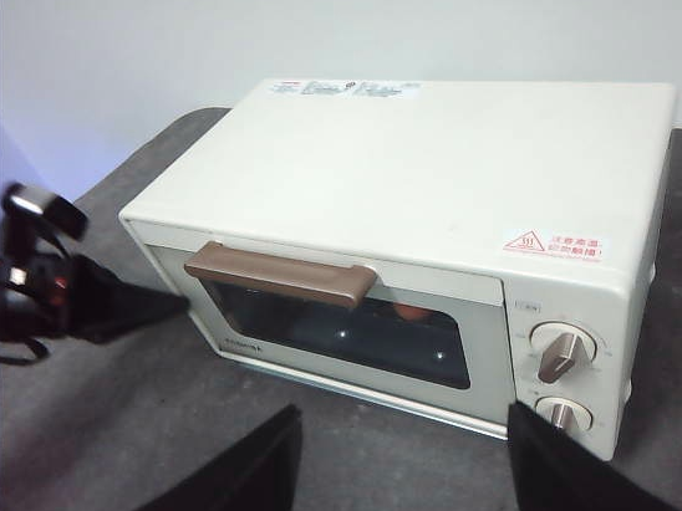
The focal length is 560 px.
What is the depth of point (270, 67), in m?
0.872
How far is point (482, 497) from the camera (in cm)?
42.2
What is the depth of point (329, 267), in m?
0.349
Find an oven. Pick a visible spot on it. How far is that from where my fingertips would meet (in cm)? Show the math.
Where the fingertips would meet: pixel (407, 421), depth ≈ 12.3 cm
Oven: pixel (442, 177), depth ≈ 36.7 cm
Forward = object depth − fingertip depth = 36.7 − 12.3 = 24.4 cm
Right of the fingertips ≈ 2.5 cm
Down from the fingertips ≈ -10.1 cm
Straight-line distance = √(forward² + right² + down²) = √(24.4² + 2.5² + (-10.1)²) = 26.5 cm
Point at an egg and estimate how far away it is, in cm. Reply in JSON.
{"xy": [416, 312], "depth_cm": 37.0}
